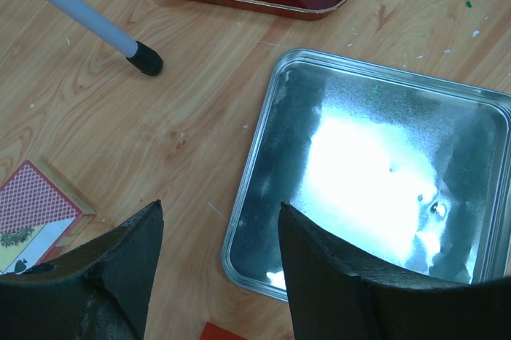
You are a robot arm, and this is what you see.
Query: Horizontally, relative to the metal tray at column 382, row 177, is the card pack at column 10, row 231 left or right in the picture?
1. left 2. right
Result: 1.
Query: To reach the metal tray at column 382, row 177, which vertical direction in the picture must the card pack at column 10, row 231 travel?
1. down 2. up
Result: 2.
